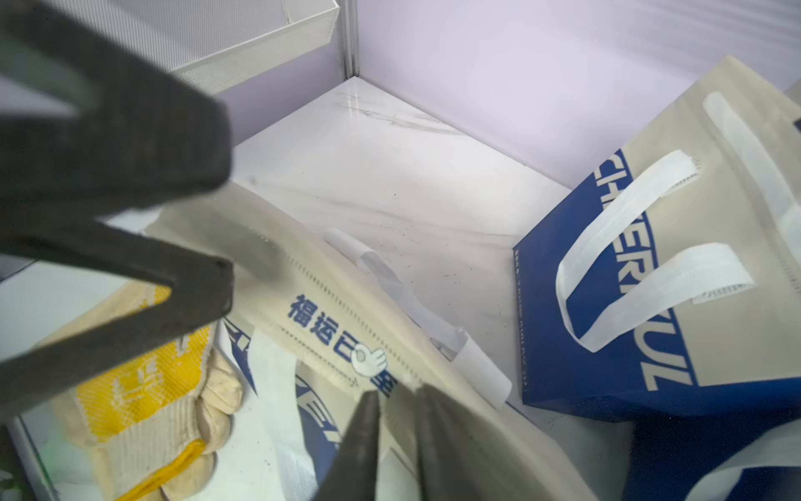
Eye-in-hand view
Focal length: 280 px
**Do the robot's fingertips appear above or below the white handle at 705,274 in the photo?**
The robot's fingertips appear below the white handle at 705,274 in the photo.

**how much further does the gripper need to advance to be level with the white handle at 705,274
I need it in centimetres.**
7.1 centimetres.

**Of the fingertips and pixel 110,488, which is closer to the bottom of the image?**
Pixel 110,488 is nearer the bottom of the image than the fingertips.

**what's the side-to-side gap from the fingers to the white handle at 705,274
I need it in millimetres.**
Around 170 millimetres to the right.

